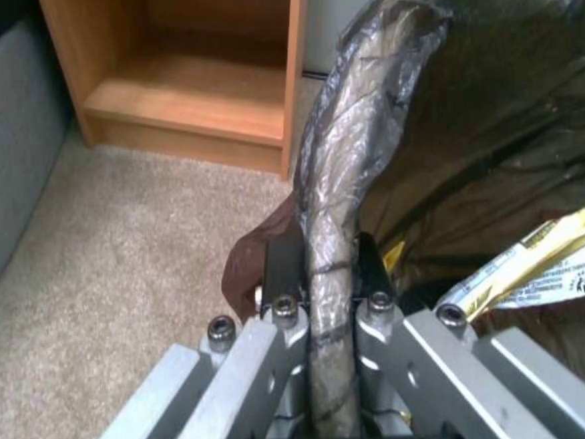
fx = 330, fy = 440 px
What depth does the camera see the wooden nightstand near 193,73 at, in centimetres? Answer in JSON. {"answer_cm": 66.3}
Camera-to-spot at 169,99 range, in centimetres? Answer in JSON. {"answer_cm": 60.9}
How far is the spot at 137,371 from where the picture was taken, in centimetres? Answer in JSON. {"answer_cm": 39.4}
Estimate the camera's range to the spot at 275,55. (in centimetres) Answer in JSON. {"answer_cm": 73.9}
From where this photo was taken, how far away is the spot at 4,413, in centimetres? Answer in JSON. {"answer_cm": 35.2}
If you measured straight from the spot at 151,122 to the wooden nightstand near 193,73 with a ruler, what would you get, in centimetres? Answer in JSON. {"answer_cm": 13.6}
